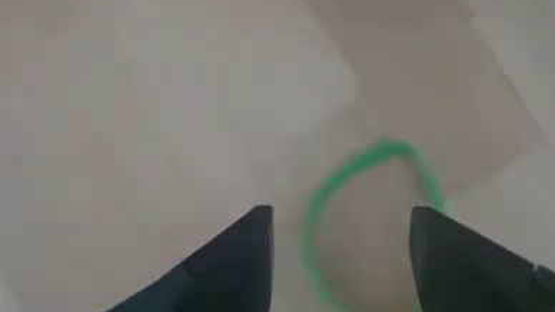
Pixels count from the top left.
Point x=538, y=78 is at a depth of 6.5 in.
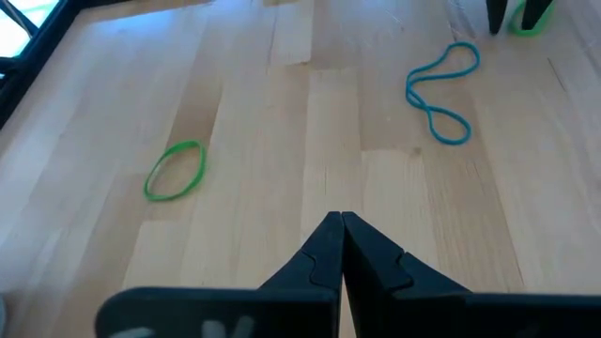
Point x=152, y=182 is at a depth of 11.0 in.
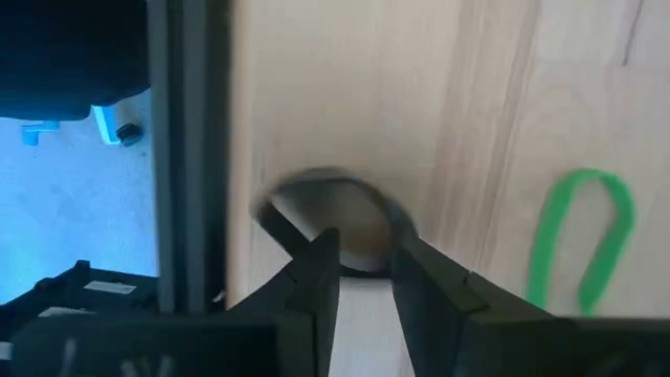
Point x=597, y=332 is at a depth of 1.4 in.
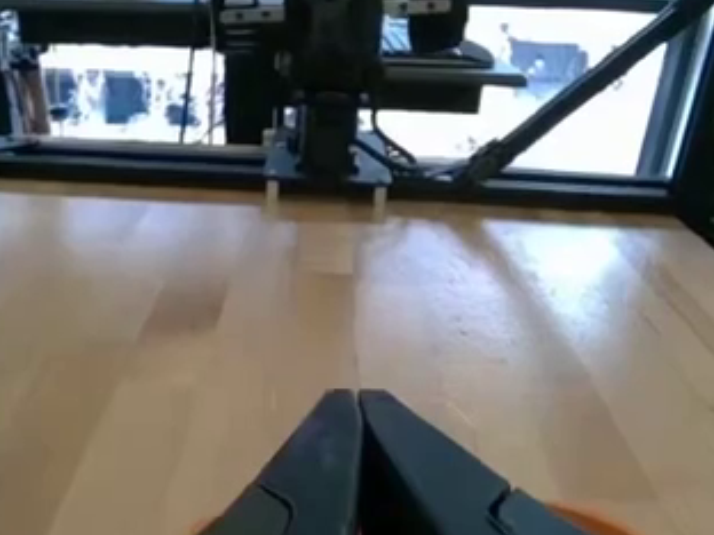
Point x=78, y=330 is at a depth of 18.2 in.
